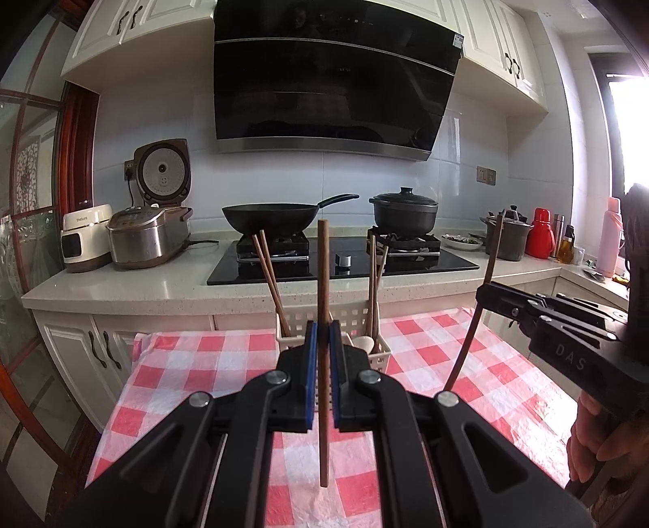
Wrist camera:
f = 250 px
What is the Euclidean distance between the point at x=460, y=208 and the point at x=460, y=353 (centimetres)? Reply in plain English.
Going straight from the point at x=460, y=208 to the point at x=460, y=353 covers 128.4 cm.
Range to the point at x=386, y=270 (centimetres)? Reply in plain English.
The estimated depth of the point at x=386, y=270 from the camera is 67.1 cm.
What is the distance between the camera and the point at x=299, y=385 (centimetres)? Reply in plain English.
The range from the camera to the point at x=299, y=385 is 7.6 cm.
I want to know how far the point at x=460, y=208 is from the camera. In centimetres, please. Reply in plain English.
The distance between the lens and the point at x=460, y=208 is 122.2 cm.
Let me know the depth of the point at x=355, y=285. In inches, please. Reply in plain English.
The estimated depth of the point at x=355, y=285 from the camera is 22.4 in.
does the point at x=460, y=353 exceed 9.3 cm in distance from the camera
Yes
